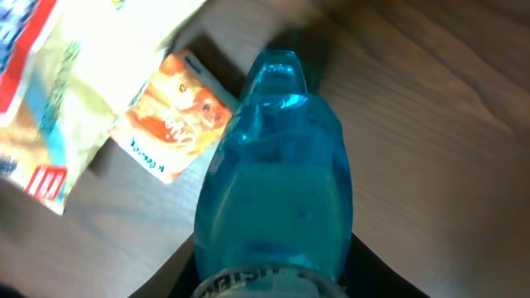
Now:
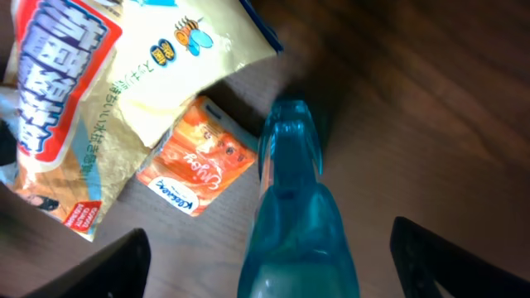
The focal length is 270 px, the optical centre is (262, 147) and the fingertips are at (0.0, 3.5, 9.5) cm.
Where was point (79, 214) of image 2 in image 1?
[42, 180]
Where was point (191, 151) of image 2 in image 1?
[166, 107]
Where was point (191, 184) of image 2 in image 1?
[164, 143]
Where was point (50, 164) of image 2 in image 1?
[1, 118]
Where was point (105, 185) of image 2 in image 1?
[71, 150]
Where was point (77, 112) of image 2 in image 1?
[29, 62]
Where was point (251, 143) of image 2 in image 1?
[230, 102]
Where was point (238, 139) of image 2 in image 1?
[217, 96]
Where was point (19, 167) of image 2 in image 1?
out of view
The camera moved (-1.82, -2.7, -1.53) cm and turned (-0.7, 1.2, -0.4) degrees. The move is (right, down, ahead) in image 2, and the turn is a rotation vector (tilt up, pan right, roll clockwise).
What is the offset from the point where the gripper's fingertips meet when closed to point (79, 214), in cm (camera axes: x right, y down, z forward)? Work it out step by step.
Match in image 1: (42, 180)
Lens distortion: small
Corrected for the turn = (42, 180) rotated by (0.7, -1.2, 0.4) degrees = (33, 176)
Parallax in x = 33 - 79 = -46 px
Pixels from centre = 33 - 262 = -229 px
Depth = (focal length * move right - pixels from centre * move ahead) / parallax = (270 * (-1.82) - (-229) * (-1.53)) / (-46) = (-491.4 - 350.37) / (-46) = -841.77 / (-46) = 18.3 cm
Right of the camera ≈ -12.6 cm
Down from the camera ≈ 4.6 cm
From the fingertips = (right, down, depth) - fingertips = (-12.6, 4.6, 18.3) - (0.0, 3.5, 9.5) = (-12.6, 1.1, 8.8) cm
Between the fingers? no
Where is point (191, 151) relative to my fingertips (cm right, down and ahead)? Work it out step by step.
Match in image 1: (166, 107)
Lens distortion: small
Corrected for the turn = (166, 107) rotated by (0.7, -1.2, 0.4) degrees = (160, 103)
Parallax in y = 103 - 151 = -48 px
Pixels from centre = 103 - 147 = -44 px
Depth = (focal length * move down - pixels from centre * move ahead) / parallax = (270 * (-2.7) - (-44) * (-1.53)) / (-48) = (-729 - 67.32) / (-48) = -796.32 / (-48) = 16.6 cm
Right of the camera = (x - centre x) * depth / focal length = (191 - 262) * 16.6 / 270 = -4.4 cm
Down from the camera = (y - centre y) * depth / focal length = (151 - 147) * 16.6 / 270 = 0.2 cm
From the fingertips = (right, down, depth) - fingertips = (-4.4, 0.2, 16.6) - (0.0, 3.5, 9.5) = (-4.4, -3.3, 7.1) cm
Between the fingers? no
